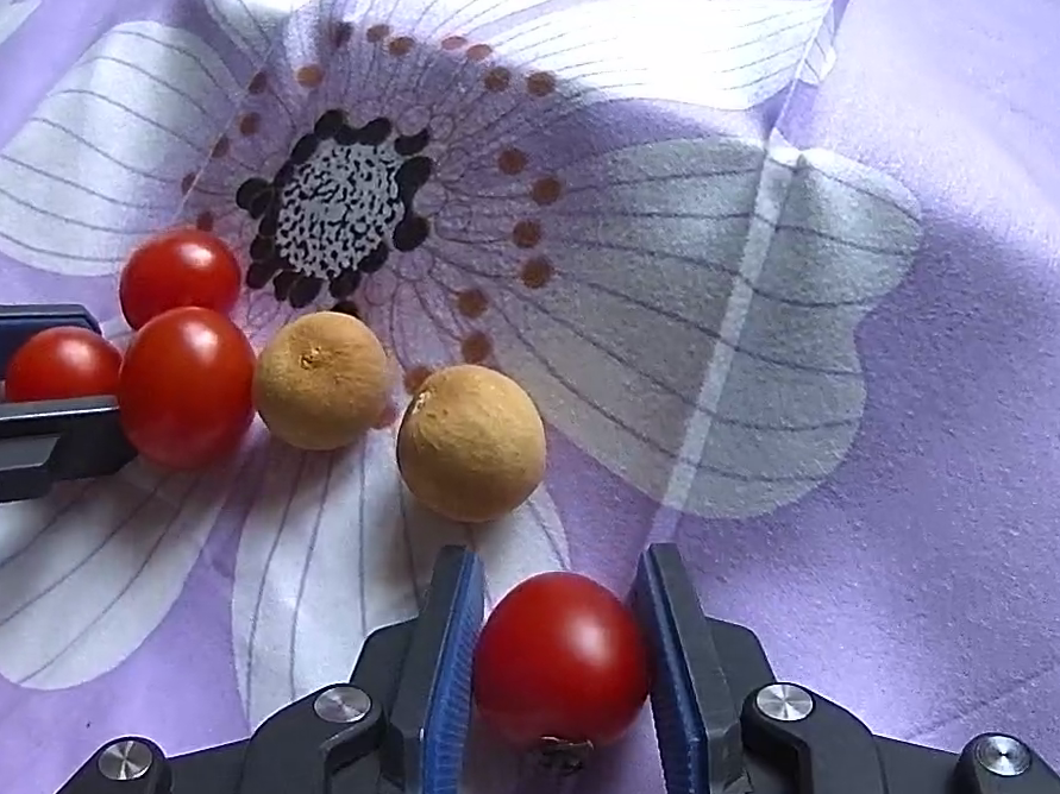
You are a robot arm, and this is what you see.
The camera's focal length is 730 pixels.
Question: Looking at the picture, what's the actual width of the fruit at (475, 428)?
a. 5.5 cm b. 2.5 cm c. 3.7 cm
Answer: b.

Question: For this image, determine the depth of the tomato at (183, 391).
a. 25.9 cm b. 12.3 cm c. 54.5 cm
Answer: b.

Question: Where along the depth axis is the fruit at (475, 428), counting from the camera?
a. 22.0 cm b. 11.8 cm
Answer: b.

